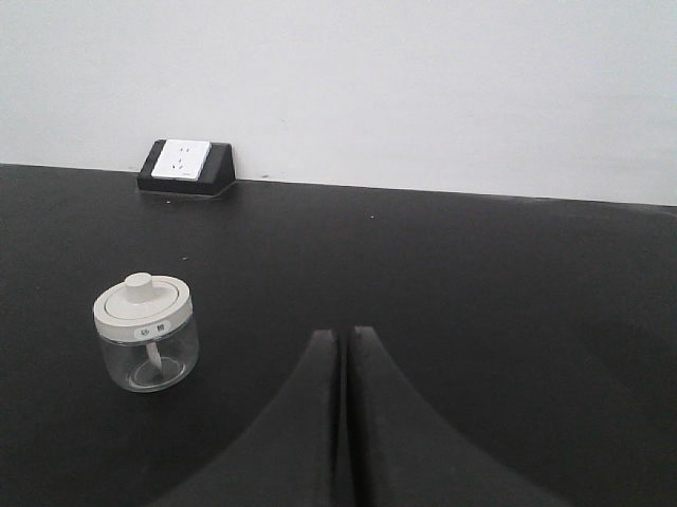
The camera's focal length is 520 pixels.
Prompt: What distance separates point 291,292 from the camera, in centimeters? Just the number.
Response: 61.7

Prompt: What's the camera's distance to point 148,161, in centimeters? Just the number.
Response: 93.4

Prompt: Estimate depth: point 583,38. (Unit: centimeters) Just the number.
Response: 74.6

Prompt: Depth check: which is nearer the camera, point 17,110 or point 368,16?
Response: point 368,16

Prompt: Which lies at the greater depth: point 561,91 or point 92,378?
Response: point 561,91

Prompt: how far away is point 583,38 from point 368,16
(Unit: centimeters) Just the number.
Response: 30.9

